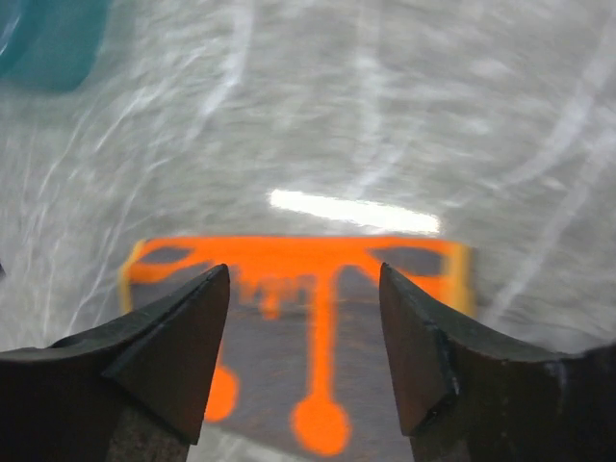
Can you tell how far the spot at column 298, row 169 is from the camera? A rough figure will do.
About 26 centimetres.
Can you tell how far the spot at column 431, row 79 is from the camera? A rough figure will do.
About 22 centimetres.
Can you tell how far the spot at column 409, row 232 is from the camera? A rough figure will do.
About 22 centimetres.
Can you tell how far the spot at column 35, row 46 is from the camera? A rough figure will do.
About 32 centimetres.
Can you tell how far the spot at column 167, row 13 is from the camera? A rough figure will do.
About 34 centimetres.
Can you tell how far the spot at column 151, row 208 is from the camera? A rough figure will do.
About 33 centimetres.
